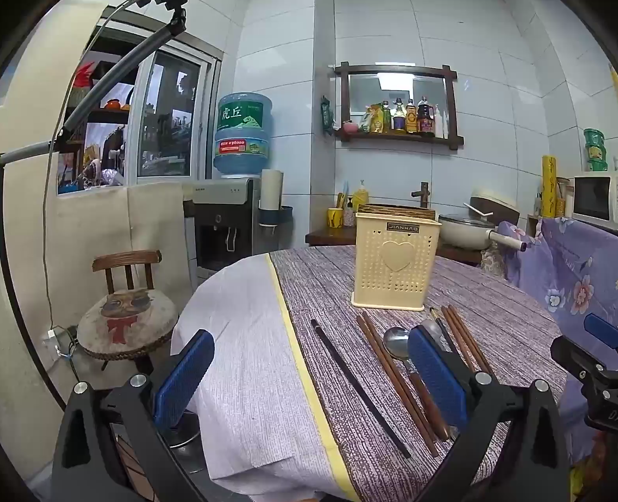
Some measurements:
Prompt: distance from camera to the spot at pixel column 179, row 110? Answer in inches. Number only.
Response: 36.3

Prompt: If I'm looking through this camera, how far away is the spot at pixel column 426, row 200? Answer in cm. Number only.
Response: 118.8

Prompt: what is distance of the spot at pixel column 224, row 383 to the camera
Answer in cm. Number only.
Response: 21.0

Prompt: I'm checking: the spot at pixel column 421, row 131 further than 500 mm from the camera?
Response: yes

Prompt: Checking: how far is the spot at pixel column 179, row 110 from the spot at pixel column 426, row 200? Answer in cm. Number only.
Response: 137.7

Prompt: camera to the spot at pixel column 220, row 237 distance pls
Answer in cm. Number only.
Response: 101.6

